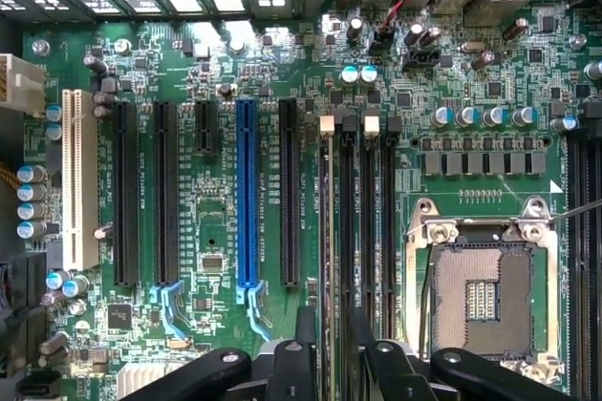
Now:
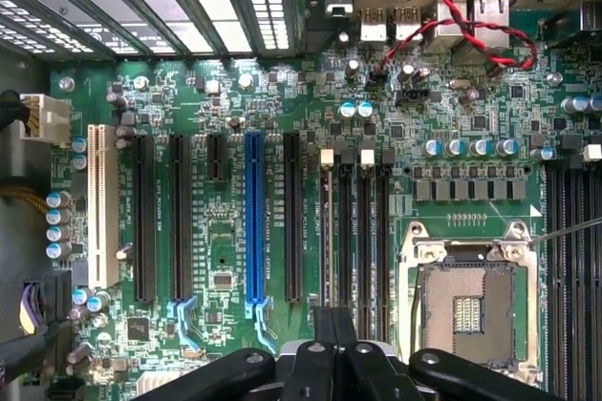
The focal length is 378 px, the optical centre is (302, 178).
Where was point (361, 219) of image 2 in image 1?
[365, 195]
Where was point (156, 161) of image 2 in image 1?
[139, 132]
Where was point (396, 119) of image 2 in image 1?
[402, 86]
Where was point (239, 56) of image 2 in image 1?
[231, 17]
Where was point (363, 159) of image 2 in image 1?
[367, 127]
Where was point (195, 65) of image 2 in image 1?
[182, 27]
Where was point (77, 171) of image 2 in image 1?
[52, 142]
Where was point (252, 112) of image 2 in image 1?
[245, 78]
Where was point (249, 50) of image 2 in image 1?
[242, 9]
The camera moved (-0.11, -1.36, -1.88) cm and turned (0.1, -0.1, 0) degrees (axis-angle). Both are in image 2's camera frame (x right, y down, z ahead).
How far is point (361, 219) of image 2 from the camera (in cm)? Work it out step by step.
Match in image 1: (365, 195)
Lens distortion: small
Corrected for the turn = (365, 195) rotated by (-0.1, 0.1, 0) degrees = (366, 196)
Parallax in y = 196 - 219 = -23 px
Pixels from centre = 196 - 178 = 18 px
Depth = (focal length × move down - pixels from centre × move ahead) / parallax = (378 × (-1.36) - 18 × (-1.88)) / (-23) = (-514.08 - (-33.84)) / (-23) = -480.24 / (-23) = 20.9 cm
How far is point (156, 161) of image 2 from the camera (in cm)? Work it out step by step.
Match in image 1: (139, 132)
Lens distortion: small
Corrected for the turn = (139, 132) rotated by (-0.1, 0.1, 0) degrees = (140, 133)
Parallax in y = 133 - 161 = -28 px
Pixels from centre = 133 - 178 = -45 px
Depth = (focal length × move down - pixels from centre × move ahead) / parallax = (378 × (-1.36) - (-45) × (-1.88)) / (-28) = (-514.08 - 84.6) / (-28) = -598.68 / (-28) = 21.4 cm
